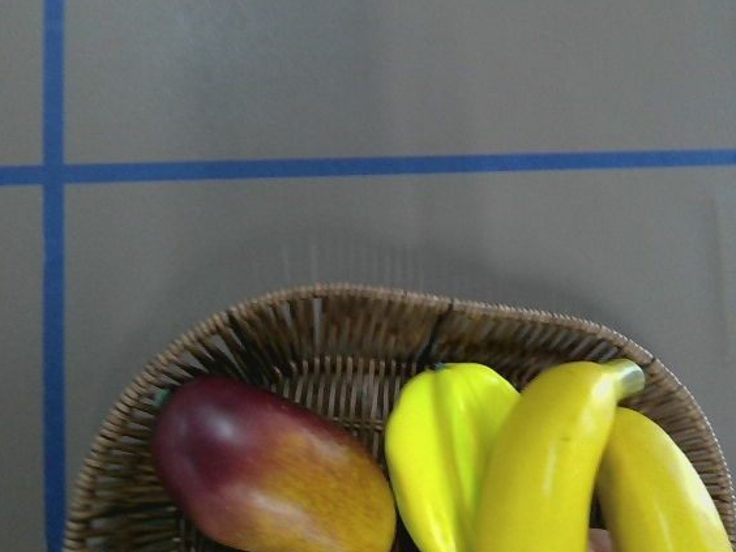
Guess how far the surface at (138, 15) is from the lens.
around 30.5 cm
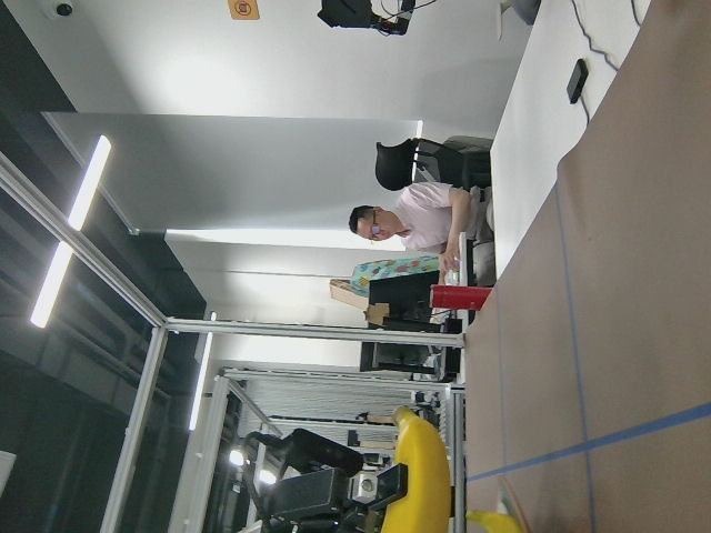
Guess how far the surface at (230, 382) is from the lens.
around 219.1 cm
